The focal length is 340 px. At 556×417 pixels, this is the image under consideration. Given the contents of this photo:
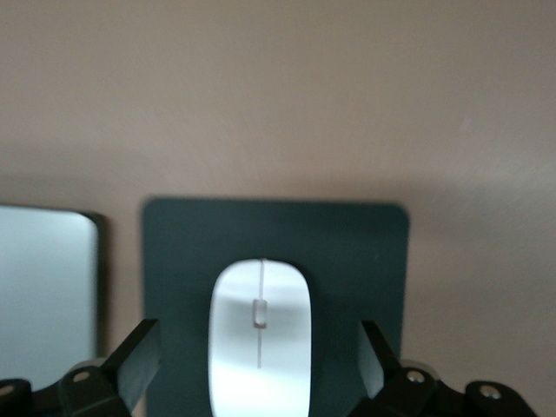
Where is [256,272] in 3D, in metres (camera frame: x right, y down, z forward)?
(-0.014, 0.034, 0.192)

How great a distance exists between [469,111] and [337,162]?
8.0cm

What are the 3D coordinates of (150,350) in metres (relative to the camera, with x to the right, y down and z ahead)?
(-0.054, 0.058, 0.140)

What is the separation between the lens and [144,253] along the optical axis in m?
0.207

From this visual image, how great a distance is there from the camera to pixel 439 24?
187mm

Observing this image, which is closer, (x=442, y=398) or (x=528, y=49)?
(x=442, y=398)

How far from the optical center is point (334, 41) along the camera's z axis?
0.627ft

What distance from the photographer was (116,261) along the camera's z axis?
0.209 metres

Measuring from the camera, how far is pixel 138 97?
20.0cm

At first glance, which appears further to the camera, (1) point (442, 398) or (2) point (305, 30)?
(2) point (305, 30)

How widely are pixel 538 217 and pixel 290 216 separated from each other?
144 mm

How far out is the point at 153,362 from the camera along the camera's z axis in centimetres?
14.2

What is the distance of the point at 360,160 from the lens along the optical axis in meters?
0.196

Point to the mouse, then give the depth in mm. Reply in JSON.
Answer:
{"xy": [261, 334], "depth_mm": 188}

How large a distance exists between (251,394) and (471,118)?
20.2cm

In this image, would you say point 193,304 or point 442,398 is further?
point 193,304

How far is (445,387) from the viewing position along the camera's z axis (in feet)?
0.349

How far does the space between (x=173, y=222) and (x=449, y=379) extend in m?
0.195
